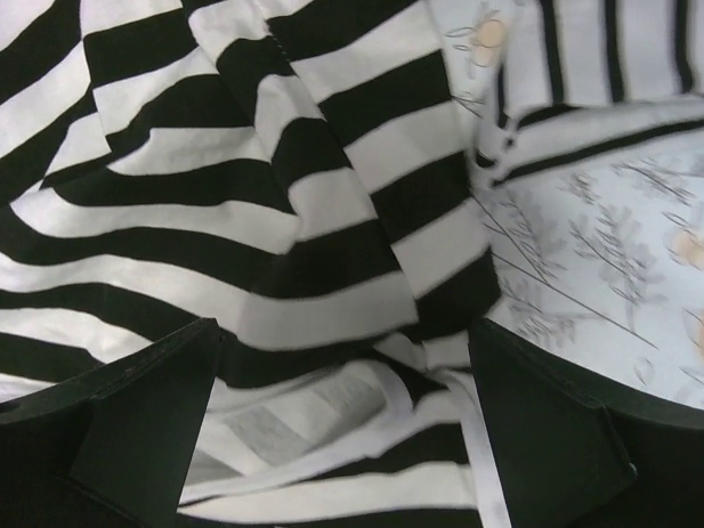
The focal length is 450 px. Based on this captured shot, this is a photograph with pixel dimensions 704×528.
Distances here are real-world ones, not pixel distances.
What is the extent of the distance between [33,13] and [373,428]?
0.248 meters

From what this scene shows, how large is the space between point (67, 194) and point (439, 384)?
0.542 feet

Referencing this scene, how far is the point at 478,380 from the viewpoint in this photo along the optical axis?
0.457 ft

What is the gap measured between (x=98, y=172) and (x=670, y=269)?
0.219 meters

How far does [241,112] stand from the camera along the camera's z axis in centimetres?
17.0

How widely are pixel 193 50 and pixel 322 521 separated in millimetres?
219

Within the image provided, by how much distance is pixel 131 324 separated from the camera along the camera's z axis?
216 millimetres

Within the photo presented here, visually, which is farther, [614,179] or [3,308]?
[3,308]

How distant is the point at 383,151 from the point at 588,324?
0.365 feet

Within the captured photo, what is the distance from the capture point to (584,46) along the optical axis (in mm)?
143

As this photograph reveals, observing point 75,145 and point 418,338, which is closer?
point 418,338

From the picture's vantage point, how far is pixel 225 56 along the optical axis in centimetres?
15.4

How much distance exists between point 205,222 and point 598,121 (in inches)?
6.49

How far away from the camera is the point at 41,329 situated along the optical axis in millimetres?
219

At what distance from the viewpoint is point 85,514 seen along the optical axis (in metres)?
0.074

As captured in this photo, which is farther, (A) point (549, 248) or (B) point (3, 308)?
(B) point (3, 308)

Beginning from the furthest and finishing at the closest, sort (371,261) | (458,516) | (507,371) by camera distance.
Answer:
(458,516)
(371,261)
(507,371)

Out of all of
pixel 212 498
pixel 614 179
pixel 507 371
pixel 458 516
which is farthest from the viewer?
pixel 212 498

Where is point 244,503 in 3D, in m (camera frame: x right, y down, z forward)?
(-0.055, 0.123, 0.226)

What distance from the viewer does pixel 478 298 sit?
15.8cm

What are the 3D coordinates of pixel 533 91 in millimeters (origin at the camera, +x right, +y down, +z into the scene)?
(59, -56, 146)

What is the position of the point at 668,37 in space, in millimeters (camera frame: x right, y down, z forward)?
(95, -68, 136)

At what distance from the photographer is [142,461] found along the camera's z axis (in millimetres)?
92
